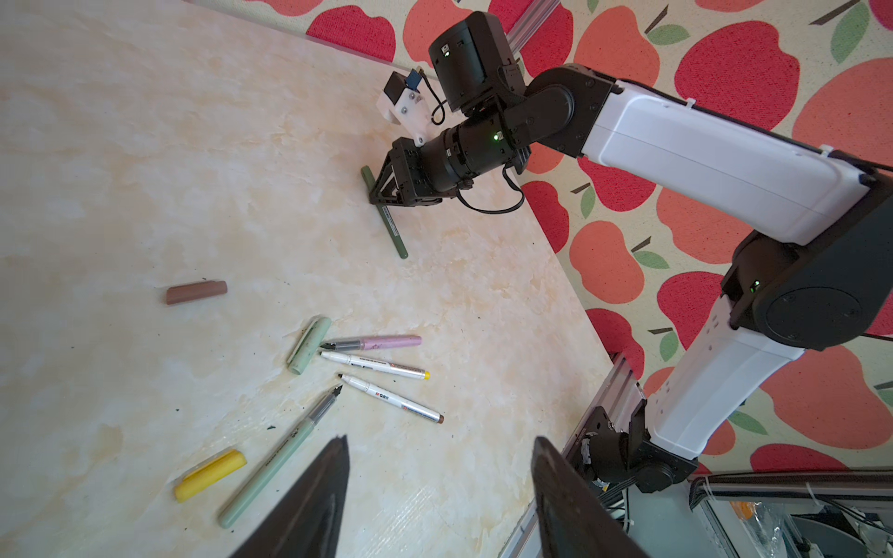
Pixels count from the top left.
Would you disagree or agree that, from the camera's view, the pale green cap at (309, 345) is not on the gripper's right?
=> agree
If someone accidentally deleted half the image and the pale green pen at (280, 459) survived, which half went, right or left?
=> right
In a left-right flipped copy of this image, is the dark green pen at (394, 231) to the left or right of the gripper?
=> right
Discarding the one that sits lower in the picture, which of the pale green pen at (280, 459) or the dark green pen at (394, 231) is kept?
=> the dark green pen
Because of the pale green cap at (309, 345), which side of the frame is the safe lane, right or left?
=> right
